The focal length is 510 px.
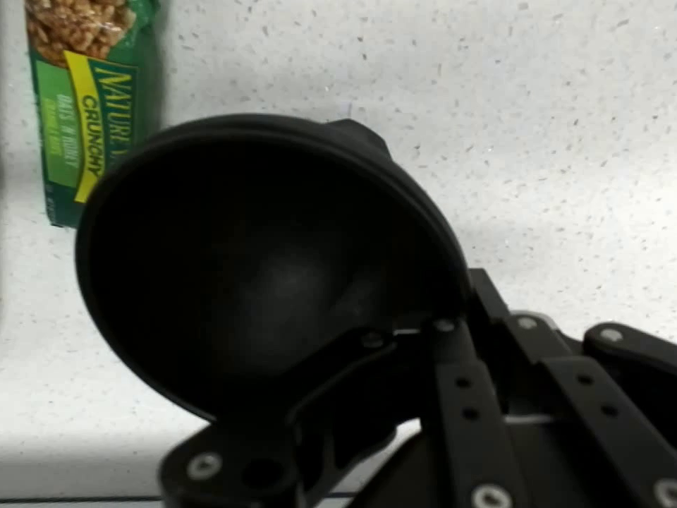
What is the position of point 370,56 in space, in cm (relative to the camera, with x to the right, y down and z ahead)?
(1.3, -7.9, 20.5)

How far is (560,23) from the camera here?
0.631ft

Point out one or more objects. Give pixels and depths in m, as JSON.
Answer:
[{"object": "black bowl", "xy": [245, 268], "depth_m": 0.191}, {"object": "green granola bar", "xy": [91, 120], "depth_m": 0.203}]

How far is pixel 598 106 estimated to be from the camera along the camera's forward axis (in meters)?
0.21

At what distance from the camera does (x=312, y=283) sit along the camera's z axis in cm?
19.8

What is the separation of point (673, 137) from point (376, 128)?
0.13 metres

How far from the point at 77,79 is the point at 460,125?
0.495 ft

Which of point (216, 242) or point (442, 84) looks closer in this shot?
point (216, 242)

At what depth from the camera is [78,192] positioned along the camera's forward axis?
0.23 metres

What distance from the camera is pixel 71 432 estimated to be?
37.7cm

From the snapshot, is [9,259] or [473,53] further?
[9,259]

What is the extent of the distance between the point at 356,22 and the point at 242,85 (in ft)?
0.18

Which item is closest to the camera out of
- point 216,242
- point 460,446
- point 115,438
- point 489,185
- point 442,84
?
point 460,446

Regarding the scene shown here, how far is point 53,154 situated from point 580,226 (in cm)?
23.8

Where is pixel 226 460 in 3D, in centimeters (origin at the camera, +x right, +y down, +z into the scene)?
(-1.9, 3.4, 8.7)

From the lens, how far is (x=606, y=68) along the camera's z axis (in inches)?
7.92

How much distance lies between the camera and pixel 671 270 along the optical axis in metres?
0.26

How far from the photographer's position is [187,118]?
0.23 metres
